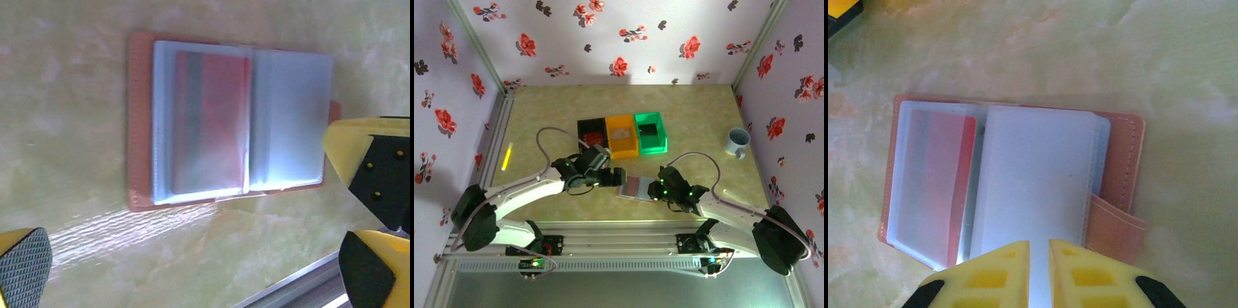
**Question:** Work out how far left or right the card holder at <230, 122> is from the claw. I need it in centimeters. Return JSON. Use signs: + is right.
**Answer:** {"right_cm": 2.1}

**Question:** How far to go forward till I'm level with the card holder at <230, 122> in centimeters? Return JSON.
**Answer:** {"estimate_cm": 11.7}

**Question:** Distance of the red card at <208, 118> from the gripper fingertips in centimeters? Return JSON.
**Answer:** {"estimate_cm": 11.4}

